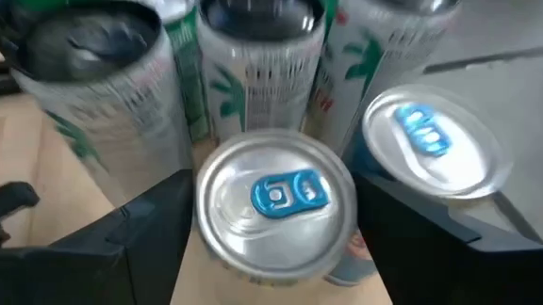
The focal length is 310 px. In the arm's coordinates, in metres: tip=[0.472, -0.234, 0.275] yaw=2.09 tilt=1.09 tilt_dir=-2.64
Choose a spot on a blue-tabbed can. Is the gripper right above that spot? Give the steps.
Blue-tabbed can: pixel (275, 200)
Going straight down, the gripper lands at: (280, 188)
Error right in the image ≈ -0.004 m
Error up in the image ≈ -0.013 m
Image right, in the arm's axes = (cos(yaw), sin(yaw)) = (cos(2.09), sin(2.09)) = (-0.496, 0.868)
Image up, in the arm's axes = (-sin(yaw), cos(yaw)) = (-0.868, -0.496)
Move = error right × image right + error up × image up = -0.004 × (-0.496, 0.868) + (-0.013) × (-0.868, -0.496) = (0.013, 0.003) m
Target = tip + move = (0.472, -0.234) + (0.013, 0.003) = (0.485, -0.231) m
Distance to move = √(0.013² + 0.003²) = 0.013 m
Lined up (within 0.02 m)? 0.013 < 0.02, so yes
